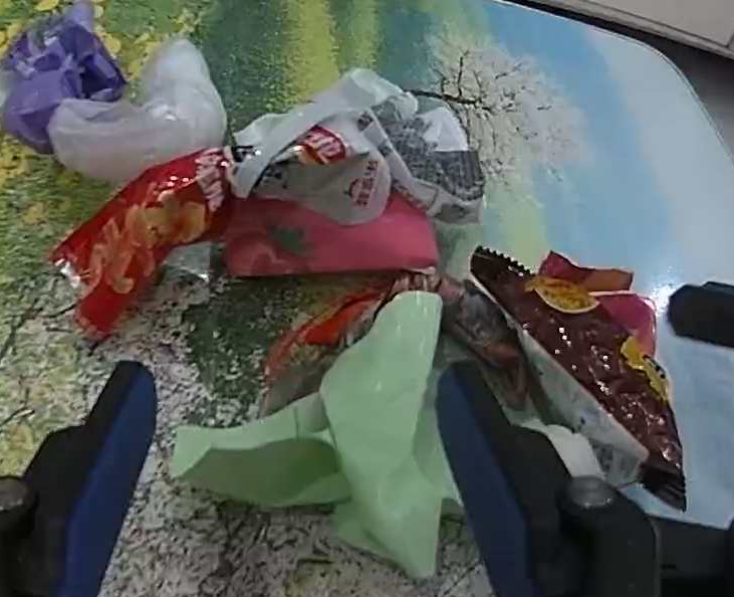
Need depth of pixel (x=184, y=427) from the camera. 7.0 inches
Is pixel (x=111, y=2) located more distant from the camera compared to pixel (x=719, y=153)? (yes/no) no
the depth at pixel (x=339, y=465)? 6.0 inches
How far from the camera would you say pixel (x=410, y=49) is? 12.7 inches
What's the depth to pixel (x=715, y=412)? 9.4 inches
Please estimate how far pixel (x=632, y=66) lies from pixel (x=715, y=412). 10.4 inches
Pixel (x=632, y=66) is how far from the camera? 15.4 inches
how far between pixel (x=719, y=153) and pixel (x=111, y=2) 15.5 inches
